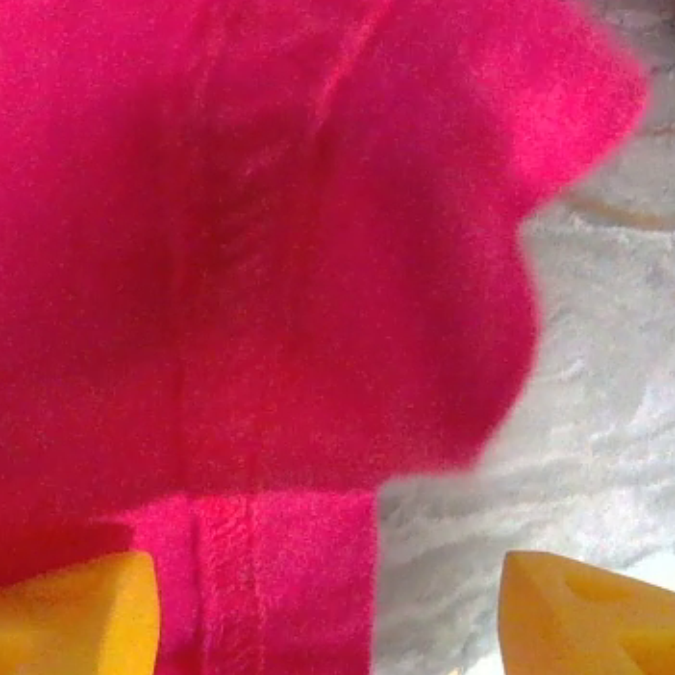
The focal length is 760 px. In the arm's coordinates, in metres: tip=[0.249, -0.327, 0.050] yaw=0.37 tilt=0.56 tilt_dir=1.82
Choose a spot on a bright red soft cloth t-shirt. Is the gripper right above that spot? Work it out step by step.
Bright red soft cloth t-shirt: pixel (122, 170)
Going straight down, the gripper lands at: (316, 556)
Gap right in the image ≈ -0.028 m
Gap up in the image ≈ 0.057 m
Image right, in the arm's axes = (cos(yaw), sin(yaw)) = (cos(0.37), sin(0.37)) = (0.932, 0.362)
Image up, in the arm's axes = (-sin(yaw), cos(yaw)) = (-0.362, 0.932)
Move = gap right × image right + gap up × image up = -0.028 × (0.932, 0.362) + 0.057 × (-0.362, 0.932) = (-0.047, 0.043) m
Target = tip + move = (0.249, -0.327) + (-0.047, 0.043) = (0.202, -0.284) m
Distance to move = √((-0.047)² + 0.043²) = 0.064 m
Lined up (within 0.02 m)? 0.064 ≥ 0.02, so no
